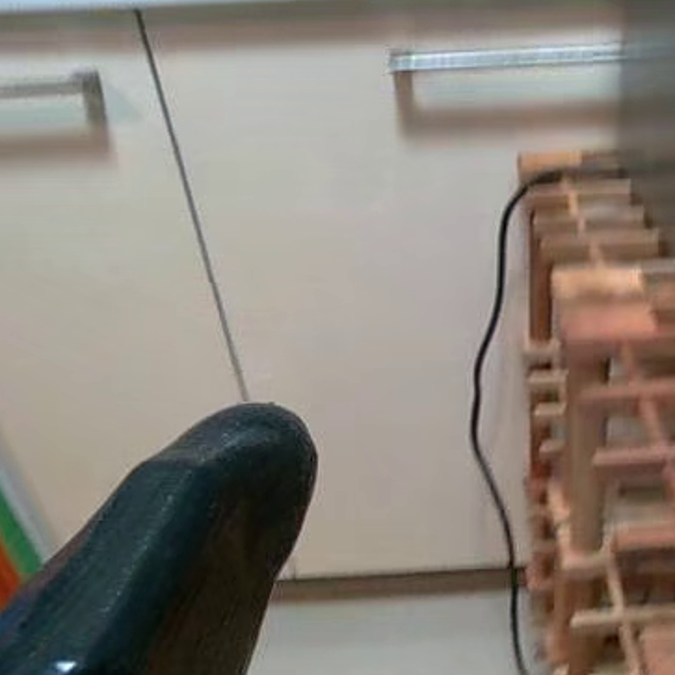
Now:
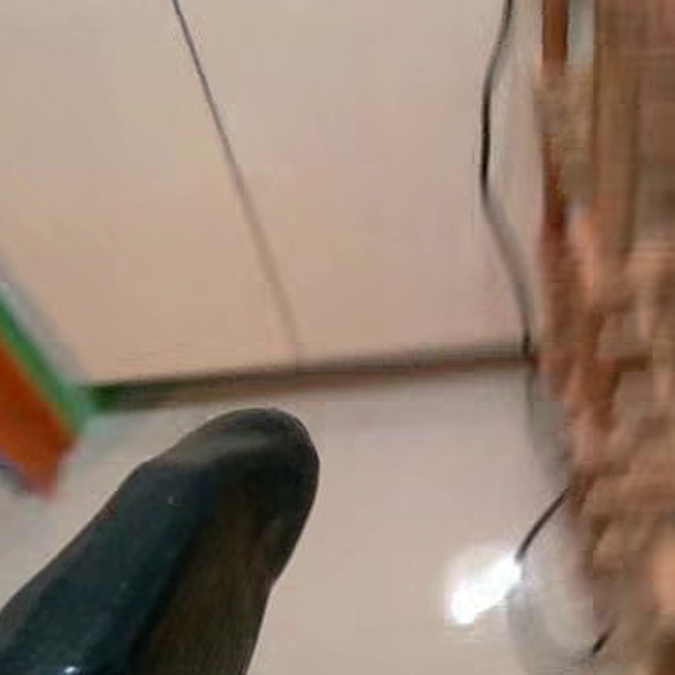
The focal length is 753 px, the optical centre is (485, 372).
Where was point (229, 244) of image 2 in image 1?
hidden
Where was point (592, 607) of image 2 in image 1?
out of view
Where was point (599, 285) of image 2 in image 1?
[570, 556]
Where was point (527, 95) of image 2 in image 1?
[517, 360]
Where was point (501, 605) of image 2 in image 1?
out of view
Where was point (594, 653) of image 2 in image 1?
out of view
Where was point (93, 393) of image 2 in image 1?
hidden
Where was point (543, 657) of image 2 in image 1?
out of view
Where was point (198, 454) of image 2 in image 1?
on the gripper
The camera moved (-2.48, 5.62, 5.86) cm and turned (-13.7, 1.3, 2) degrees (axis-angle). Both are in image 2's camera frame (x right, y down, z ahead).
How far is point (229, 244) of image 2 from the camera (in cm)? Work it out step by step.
Match in image 1: hidden, so can't triangulate
Estimated depth ≈ 80.2 cm
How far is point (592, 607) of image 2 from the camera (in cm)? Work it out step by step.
Match in image 1: out of view, so can't triangulate
Estimated depth ≈ 75.6 cm
